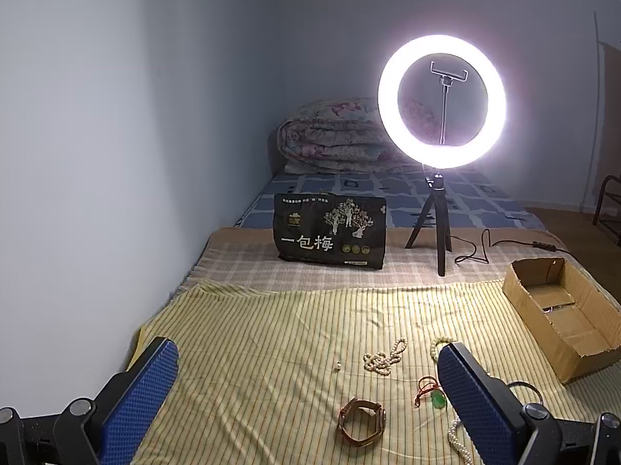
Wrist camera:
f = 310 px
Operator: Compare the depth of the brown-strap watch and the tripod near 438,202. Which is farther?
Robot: the tripod
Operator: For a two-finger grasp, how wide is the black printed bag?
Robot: around 144 millimetres
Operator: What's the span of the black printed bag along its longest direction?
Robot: around 236 millimetres
